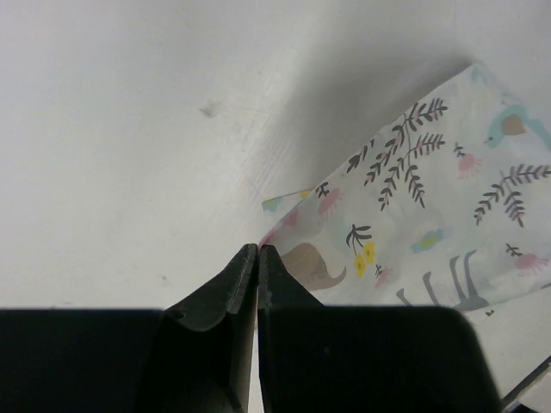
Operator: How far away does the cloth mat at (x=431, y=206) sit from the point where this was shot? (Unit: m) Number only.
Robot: 0.301
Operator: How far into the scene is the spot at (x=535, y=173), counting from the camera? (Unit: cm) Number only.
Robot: 28.2
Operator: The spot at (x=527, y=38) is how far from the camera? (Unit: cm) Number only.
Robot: 26.9
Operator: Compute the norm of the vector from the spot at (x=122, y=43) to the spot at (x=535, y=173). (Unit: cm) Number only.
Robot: 37.8
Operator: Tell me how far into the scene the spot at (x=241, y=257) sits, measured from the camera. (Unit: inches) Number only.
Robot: 4.8
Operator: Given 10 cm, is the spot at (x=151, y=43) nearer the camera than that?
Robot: No
